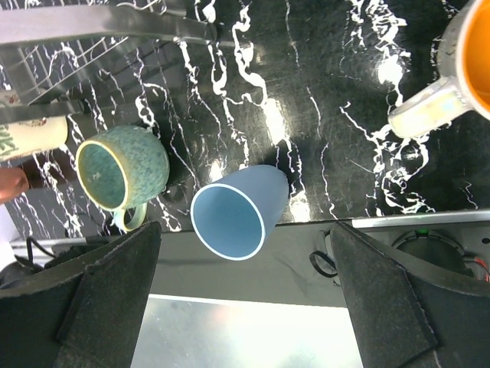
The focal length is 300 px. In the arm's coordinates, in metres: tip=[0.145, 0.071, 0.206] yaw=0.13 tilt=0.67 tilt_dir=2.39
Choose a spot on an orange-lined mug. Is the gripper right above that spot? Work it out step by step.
Orange-lined mug: pixel (462, 90)
Going straight down, the gripper lands at: (332, 144)
Offset right in the picture ≈ 0.088 m
Offset up in the picture ≈ 0.062 m
Picture right, in the arm's axes = (cos(yaw), sin(yaw)) = (cos(0.13), sin(0.13)) = (0.992, 0.130)
Picture up, in the arm's axes = (-sin(yaw), cos(yaw)) = (-0.130, 0.992)
Move = offset right × picture right + offset up × picture up = 0.088 × (0.992, 0.130) + 0.062 × (-0.130, 0.992) = (0.079, 0.073) m
Target = tip + move = (0.145, 0.071) + (0.079, 0.073) = (0.224, 0.144) m
Length of the move = √(0.079² + 0.073²) = 0.108 m
Lined up (within 0.02 m)? 0.108 ≥ 0.02, so no
